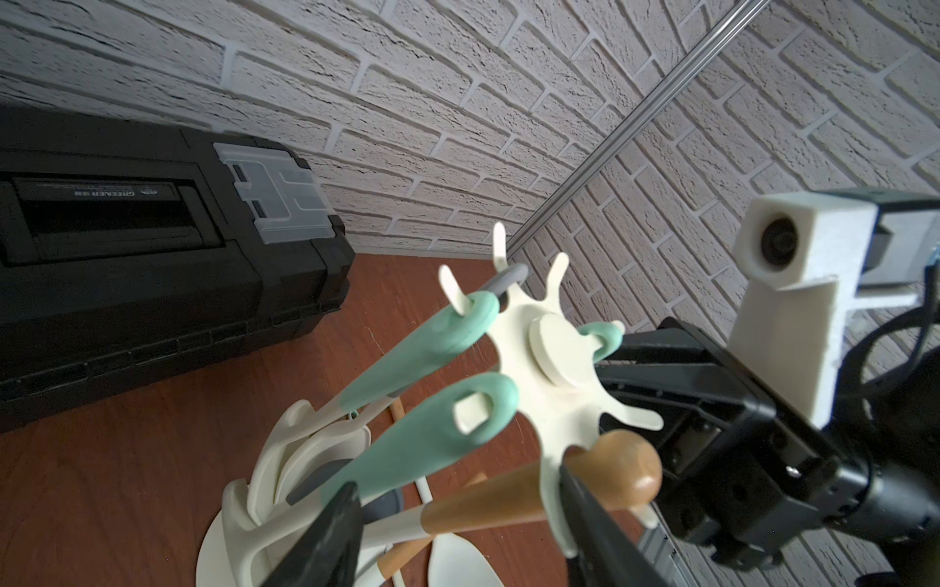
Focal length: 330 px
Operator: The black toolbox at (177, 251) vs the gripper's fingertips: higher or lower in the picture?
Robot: Higher
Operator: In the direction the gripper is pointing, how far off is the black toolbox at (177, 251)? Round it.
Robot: Roughly 0.21 m
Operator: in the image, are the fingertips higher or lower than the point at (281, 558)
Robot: Higher
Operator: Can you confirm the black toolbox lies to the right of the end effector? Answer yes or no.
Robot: No
